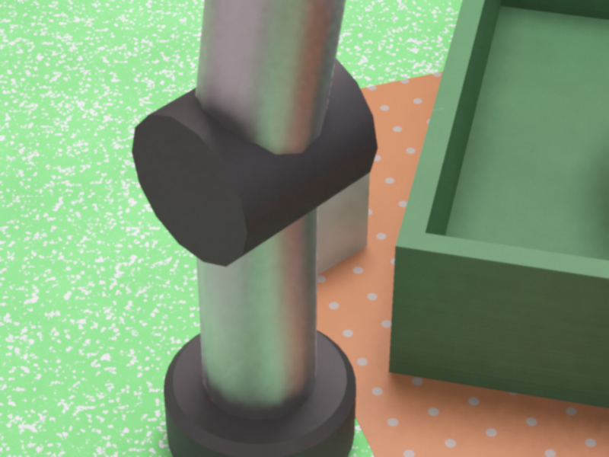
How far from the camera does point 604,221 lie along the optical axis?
80.1cm

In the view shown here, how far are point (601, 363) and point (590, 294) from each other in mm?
40

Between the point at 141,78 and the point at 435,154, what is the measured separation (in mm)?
226

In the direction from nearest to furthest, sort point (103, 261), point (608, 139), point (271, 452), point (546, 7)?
point (271, 452) → point (103, 261) → point (608, 139) → point (546, 7)

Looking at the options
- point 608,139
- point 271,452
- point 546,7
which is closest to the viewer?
point 271,452

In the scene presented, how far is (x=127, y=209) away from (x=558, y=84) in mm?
242

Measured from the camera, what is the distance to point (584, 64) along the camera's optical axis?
89.7 cm

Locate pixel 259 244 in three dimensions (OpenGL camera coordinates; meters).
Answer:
(-0.016, -0.006, -0.582)

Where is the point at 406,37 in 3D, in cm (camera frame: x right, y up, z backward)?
(5.6, 10.6, -92.1)

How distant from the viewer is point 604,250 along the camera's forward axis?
785mm

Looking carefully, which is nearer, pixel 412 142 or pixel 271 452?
pixel 271 452

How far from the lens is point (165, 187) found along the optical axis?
59.4 cm

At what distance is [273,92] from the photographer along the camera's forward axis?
548mm

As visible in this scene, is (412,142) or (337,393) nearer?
(337,393)

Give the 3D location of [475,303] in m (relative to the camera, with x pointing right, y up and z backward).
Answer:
(0.071, -0.031, -0.692)

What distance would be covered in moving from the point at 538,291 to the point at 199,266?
0.145m

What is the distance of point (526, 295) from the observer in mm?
682

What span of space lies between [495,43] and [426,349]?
0.833 feet

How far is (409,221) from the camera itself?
69.2 cm

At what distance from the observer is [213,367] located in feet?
2.151

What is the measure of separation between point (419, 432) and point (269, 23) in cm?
24.1

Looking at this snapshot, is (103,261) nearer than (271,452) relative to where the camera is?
No

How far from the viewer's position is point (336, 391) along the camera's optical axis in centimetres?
67.5
